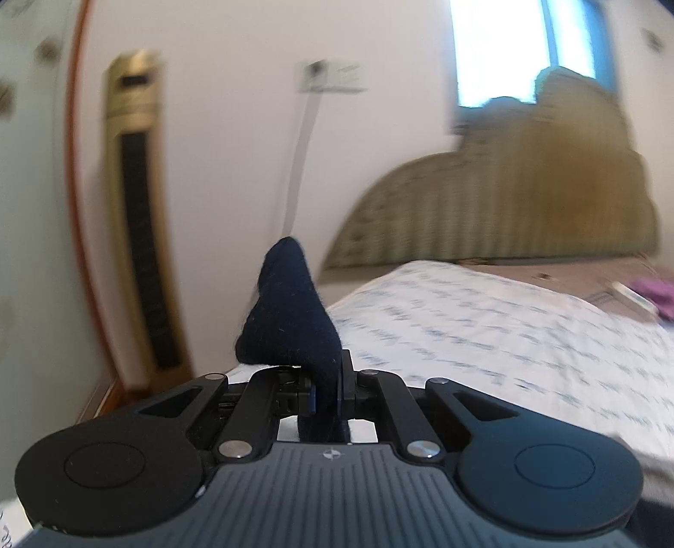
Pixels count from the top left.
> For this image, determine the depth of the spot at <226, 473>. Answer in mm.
about 50 mm
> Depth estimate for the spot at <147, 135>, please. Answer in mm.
about 498 mm
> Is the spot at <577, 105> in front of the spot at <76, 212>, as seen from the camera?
no
